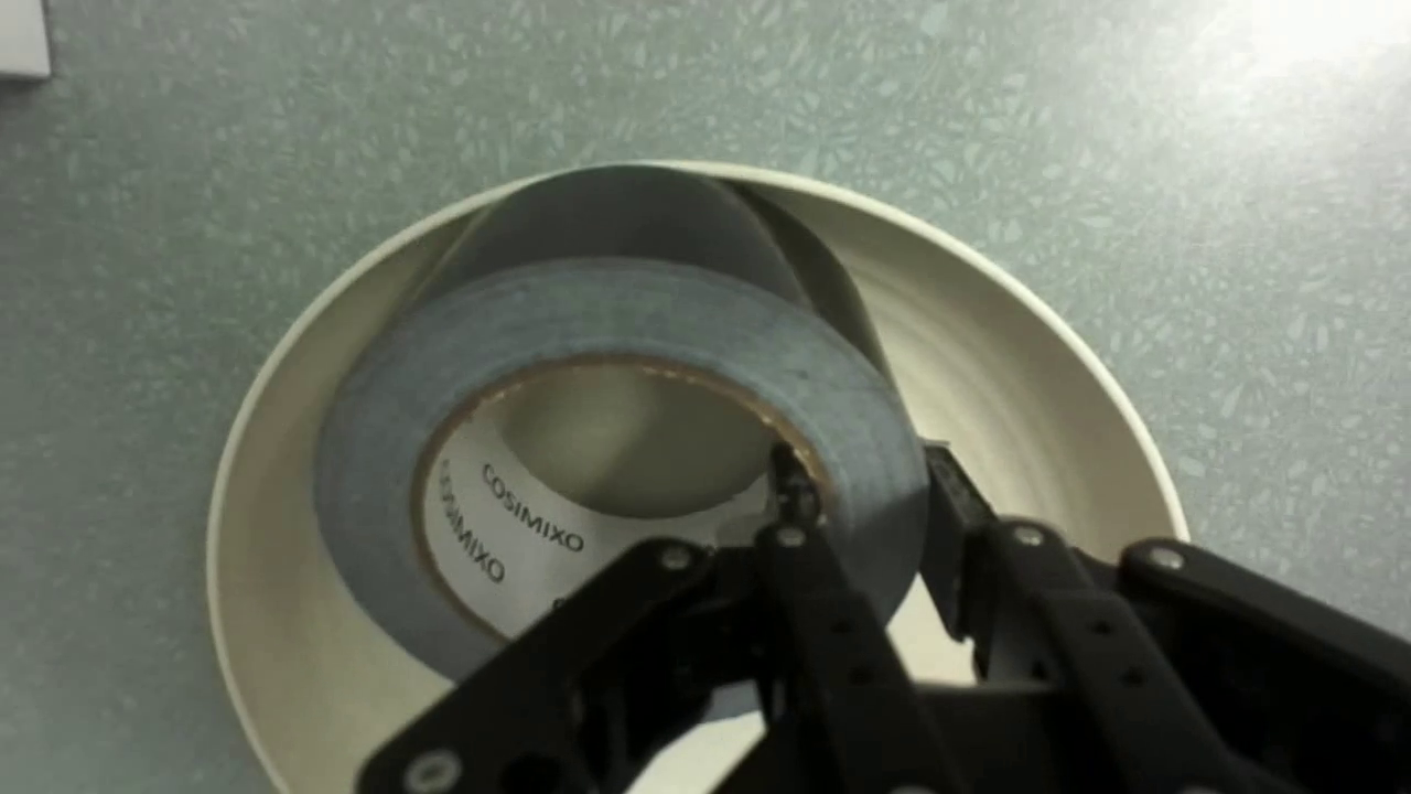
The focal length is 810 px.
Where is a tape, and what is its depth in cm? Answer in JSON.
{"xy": [620, 277], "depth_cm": 13.3}
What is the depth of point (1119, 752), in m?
0.075
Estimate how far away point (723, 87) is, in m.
0.206
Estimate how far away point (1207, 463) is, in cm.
21.9
